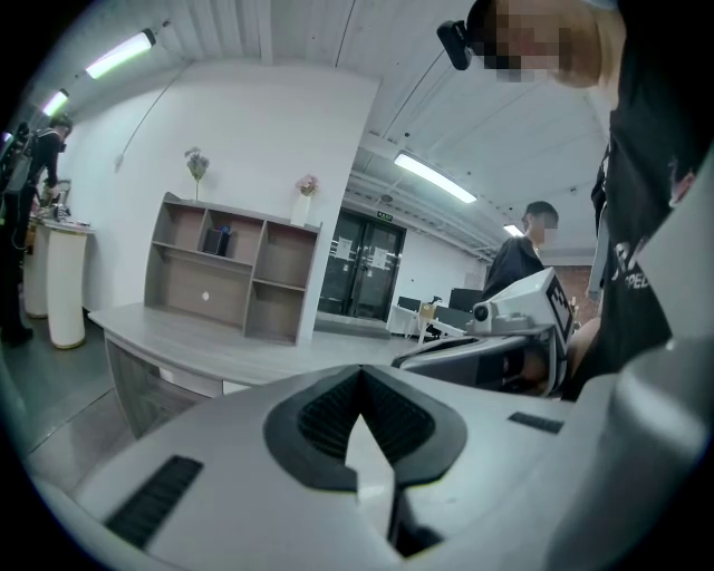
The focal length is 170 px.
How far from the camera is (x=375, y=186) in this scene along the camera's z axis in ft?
7.97

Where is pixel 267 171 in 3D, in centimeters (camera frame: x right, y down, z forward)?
(-50.2, -62.5, 75.5)

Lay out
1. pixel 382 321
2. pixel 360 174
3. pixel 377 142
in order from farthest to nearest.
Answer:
1. pixel 382 321
2. pixel 360 174
3. pixel 377 142

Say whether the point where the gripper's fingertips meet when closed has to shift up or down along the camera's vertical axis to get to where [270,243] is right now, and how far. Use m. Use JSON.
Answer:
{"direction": "up", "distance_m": 0.260}

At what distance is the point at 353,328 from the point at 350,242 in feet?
5.83

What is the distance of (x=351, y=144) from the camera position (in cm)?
87.2

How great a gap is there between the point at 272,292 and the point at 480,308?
0.85 meters

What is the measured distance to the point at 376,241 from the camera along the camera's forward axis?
3620 mm

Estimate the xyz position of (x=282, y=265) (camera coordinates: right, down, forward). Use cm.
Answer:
(-37.9, -9.5, 79.5)

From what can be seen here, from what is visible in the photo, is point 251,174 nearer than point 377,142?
Yes

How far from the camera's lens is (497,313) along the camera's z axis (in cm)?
13.5

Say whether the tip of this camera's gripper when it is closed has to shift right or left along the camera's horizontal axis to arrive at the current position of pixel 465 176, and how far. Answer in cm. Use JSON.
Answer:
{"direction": "right", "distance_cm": 144.5}

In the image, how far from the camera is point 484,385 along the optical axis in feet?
0.29

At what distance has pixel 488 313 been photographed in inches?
5.48

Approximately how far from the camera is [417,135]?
1.45 meters

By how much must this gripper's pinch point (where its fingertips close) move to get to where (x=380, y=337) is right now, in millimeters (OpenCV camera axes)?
(441, 1023, 3250)

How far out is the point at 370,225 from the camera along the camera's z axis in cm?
357.2

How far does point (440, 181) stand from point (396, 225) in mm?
2102

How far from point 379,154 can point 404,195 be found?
1.02m

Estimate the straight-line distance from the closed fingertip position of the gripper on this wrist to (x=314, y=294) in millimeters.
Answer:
782

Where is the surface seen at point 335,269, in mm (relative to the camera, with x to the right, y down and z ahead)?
(-493, -327, 3464)

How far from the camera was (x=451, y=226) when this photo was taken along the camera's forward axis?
3.26m

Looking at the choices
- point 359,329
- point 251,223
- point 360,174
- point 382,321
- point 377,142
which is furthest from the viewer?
point 382,321

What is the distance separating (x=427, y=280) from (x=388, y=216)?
5.881 feet

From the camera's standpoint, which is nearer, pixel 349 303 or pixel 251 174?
pixel 251 174

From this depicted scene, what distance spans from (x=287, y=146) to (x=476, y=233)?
12.219 feet

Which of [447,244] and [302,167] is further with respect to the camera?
[447,244]
